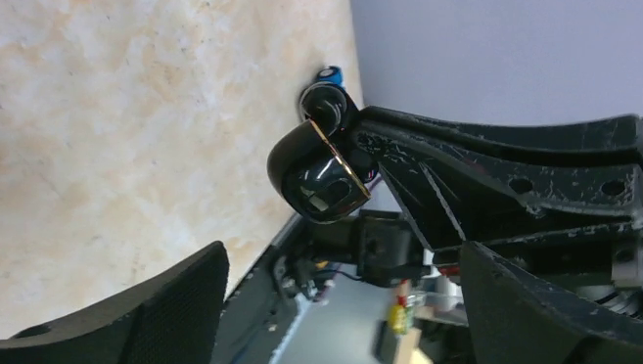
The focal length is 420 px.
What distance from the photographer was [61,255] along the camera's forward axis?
0.26 metres

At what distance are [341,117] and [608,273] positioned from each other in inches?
4.89

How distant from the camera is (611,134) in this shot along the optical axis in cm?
16.9

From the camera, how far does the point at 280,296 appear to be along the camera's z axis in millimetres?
490

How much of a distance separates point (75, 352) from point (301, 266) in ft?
1.50

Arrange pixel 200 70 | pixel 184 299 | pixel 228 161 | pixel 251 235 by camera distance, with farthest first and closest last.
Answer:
1. pixel 251 235
2. pixel 228 161
3. pixel 200 70
4. pixel 184 299

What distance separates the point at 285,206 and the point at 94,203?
0.796 feet

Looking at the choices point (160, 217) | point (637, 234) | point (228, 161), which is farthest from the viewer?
point (228, 161)

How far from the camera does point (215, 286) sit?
0.439ft

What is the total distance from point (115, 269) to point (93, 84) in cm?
12.5

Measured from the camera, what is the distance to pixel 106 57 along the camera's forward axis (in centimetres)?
28.4

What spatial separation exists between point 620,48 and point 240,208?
1.806ft

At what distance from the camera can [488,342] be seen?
114 millimetres

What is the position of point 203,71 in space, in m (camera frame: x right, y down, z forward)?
(-0.099, -0.093, 0.365)

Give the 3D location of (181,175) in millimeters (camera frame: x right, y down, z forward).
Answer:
(-113, -5, 350)

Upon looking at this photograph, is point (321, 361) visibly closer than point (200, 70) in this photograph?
No

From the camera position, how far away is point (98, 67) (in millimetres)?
279

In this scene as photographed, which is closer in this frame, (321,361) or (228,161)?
(228,161)

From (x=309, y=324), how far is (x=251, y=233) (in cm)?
19.7

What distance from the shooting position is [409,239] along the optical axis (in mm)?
468

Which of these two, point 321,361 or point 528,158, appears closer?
point 528,158

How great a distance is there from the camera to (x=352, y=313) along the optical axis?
0.72 m

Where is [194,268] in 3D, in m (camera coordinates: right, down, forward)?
(-0.035, 0.024, 0.117)
